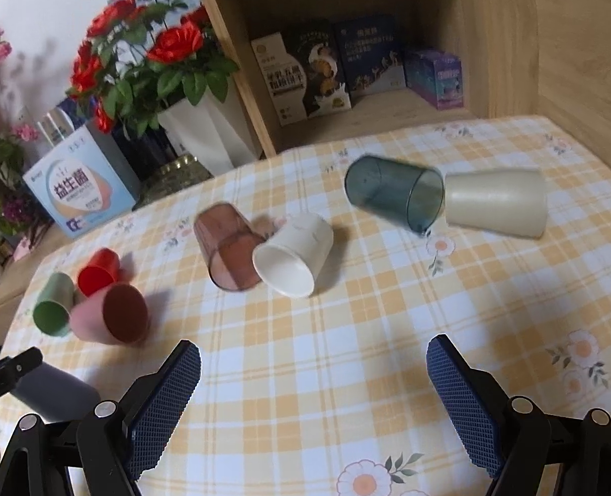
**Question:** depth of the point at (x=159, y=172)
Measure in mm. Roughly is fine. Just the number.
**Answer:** 737

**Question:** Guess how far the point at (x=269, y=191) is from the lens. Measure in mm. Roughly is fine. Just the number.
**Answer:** 456

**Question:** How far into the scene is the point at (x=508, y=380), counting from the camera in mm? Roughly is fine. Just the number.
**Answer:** 184

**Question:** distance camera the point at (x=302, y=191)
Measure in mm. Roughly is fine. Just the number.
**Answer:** 432

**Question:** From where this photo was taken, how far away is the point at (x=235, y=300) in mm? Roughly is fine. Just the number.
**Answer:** 324

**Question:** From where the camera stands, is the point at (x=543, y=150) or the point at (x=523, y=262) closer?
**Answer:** point at (x=523, y=262)

